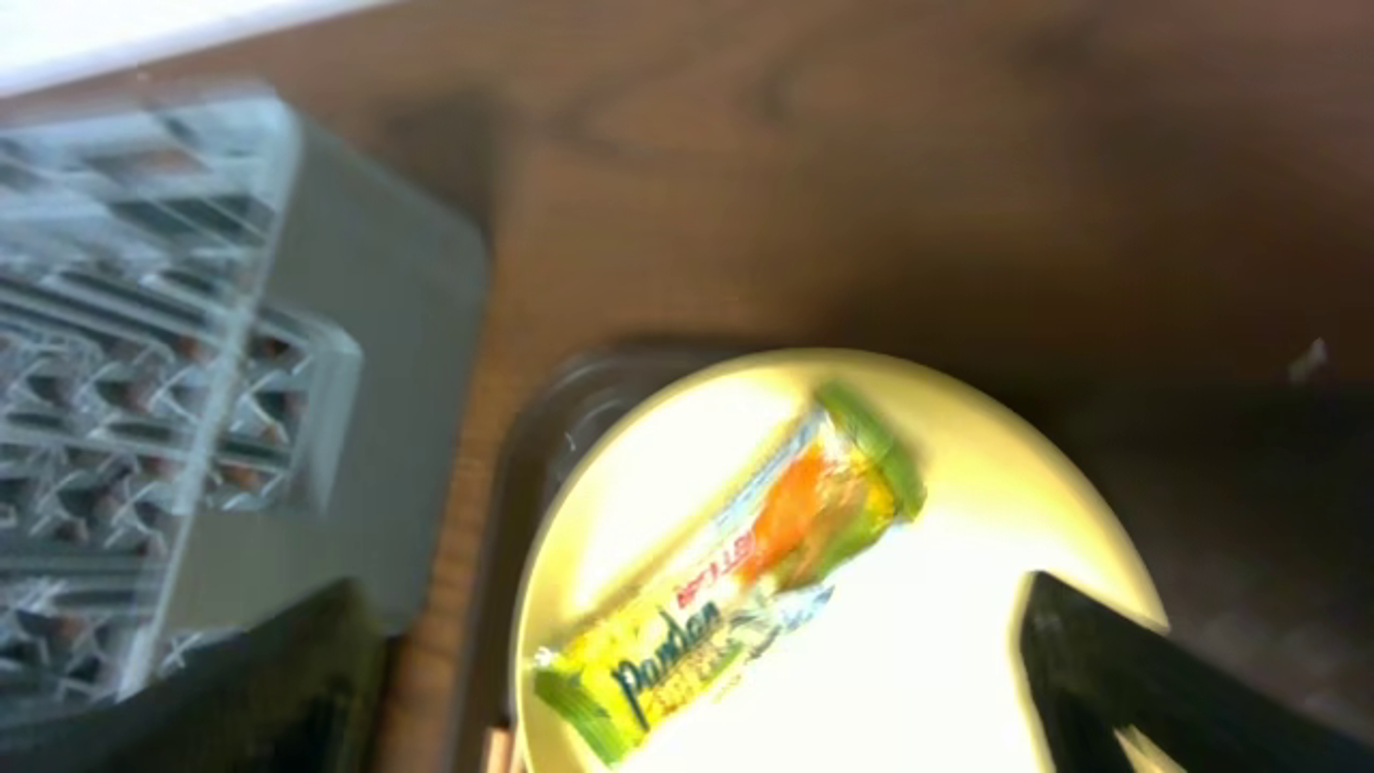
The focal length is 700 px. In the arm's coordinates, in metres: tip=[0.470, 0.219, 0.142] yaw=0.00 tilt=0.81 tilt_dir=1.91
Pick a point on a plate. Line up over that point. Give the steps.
Plate: at (885, 690)
Spot straight below the gripper: (827, 625)
Gap right in the image ≈ 0.016 m
Gap up in the image ≈ -0.019 m
Image right, in the arm's axes = (cos(yaw), sin(yaw)) = (cos(0.00), sin(0.00)) = (1.000, 0.000)
Image up, in the arm's axes = (-sin(yaw), cos(yaw)) = (0.000, 1.000)
Move = gap right × image right + gap up × image up = 0.016 × (1.000, 0.000) + (-0.019) × (0.000, 1.000) = (0.016, -0.019) m
New position = tip + move = (0.470, 0.219) + (0.016, -0.019) = (0.486, 0.200) m
Length of the move = √(0.016² + (-0.019)²) = 0.025 m
Lined up before moving (within 0.02 m)? 0.025 ≥ 0.02, so no
